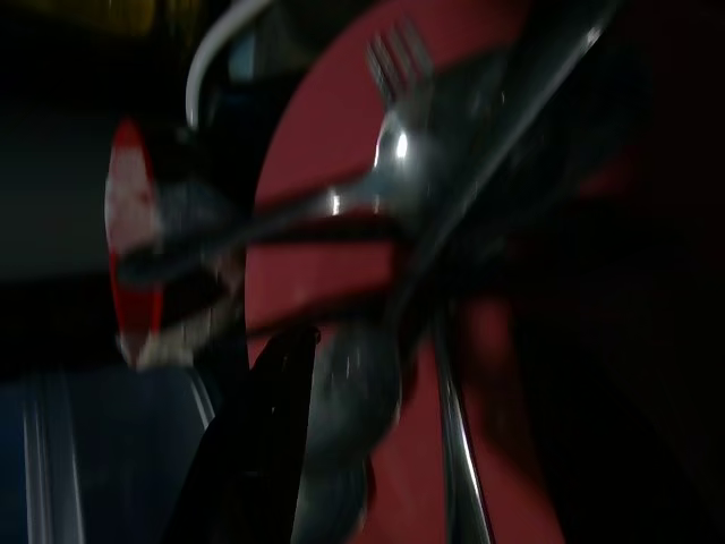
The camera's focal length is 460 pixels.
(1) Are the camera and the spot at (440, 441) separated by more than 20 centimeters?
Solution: No
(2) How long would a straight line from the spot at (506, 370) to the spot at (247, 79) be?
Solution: About 26.6 centimeters
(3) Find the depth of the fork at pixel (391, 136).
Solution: About 11.5 centimeters
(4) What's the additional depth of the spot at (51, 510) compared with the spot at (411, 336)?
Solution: About 17.4 centimeters
